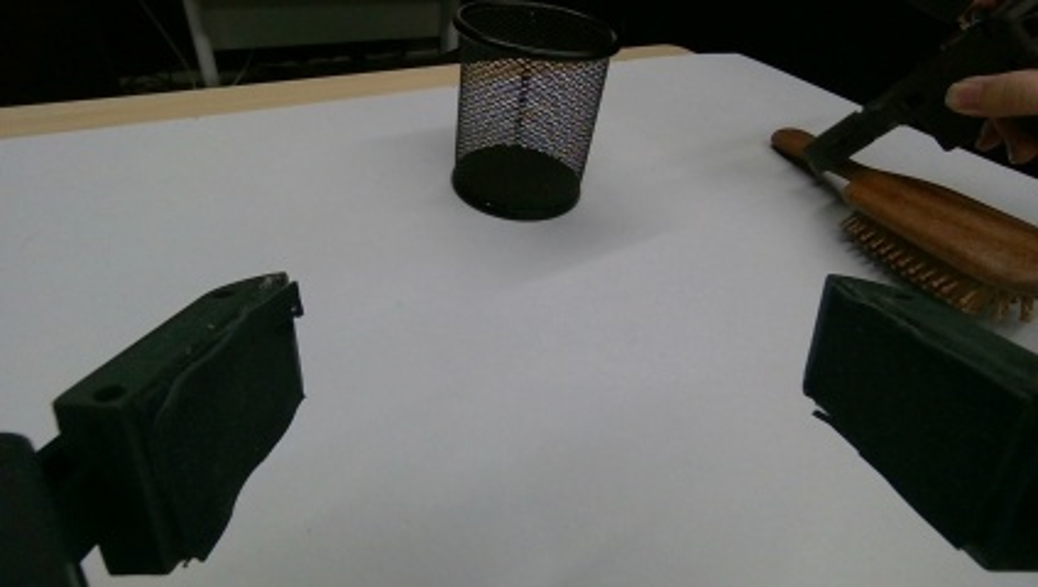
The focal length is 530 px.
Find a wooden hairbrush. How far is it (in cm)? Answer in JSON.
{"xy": [955, 248], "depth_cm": 29.1}
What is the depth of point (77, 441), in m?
0.056
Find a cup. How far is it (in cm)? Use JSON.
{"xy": [542, 91], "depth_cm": 26.6}
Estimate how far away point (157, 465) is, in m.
0.058
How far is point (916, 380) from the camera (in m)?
0.074
